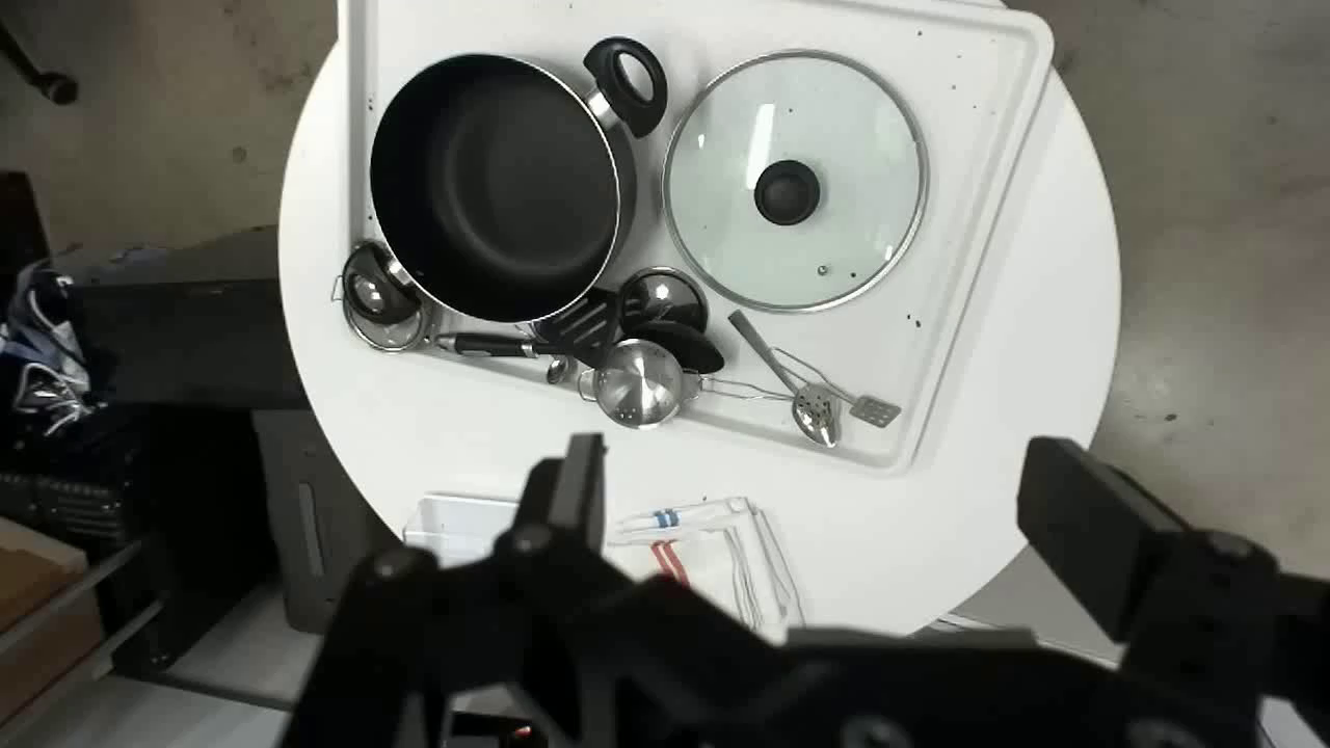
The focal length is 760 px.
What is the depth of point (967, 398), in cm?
77.6
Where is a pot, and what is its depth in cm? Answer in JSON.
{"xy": [498, 187], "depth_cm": 80.5}
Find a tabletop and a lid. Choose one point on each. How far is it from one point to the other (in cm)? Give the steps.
Tabletop: at (1054, 259), depth ≈ 70.6 cm
Lid: at (838, 183), depth ≈ 72.0 cm
Gap in the image plane ≈ 21.0 cm
Depth gap = 72.0 - 70.6 = 1.4 cm
Distance = √(gap in the image plane² + depth gap²) = √(21.0² + 1.4²) = 21.0 cm
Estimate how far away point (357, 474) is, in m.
1.00
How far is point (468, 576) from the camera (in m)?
0.11
